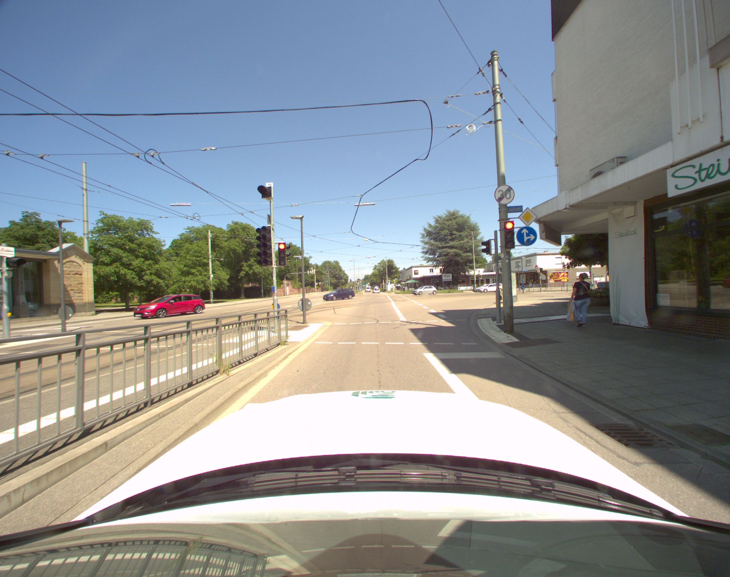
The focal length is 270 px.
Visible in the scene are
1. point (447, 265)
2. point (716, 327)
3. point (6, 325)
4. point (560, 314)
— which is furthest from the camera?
point (447, 265)

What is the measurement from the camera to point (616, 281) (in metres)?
7.78

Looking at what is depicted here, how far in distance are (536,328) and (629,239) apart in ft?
10.9

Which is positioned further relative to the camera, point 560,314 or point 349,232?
point 349,232

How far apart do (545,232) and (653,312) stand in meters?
3.59

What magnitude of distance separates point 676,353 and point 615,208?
449 centimetres

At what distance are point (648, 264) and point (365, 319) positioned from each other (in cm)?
986

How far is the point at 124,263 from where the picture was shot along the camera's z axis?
26.4 m

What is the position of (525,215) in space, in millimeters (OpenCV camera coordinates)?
(4656, -2096, 8191)

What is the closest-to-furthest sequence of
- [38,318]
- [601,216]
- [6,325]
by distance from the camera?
[601,216] → [6,325] → [38,318]

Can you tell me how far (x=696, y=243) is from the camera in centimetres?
708

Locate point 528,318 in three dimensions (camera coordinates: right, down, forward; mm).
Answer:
(6096, 1213, 10521)

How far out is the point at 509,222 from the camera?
8038 millimetres

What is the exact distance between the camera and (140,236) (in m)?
27.8

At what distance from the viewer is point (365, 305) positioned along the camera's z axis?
23391 millimetres

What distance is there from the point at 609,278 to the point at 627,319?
1203mm

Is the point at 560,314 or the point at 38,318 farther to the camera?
the point at 38,318

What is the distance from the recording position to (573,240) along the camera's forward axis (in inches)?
565

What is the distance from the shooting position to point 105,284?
77.4 ft

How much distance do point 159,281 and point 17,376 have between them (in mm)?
25260

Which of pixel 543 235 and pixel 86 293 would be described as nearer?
pixel 543 235

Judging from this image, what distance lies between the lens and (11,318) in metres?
16.9

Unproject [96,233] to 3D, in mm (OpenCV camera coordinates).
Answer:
(-26192, -5063, 26167)
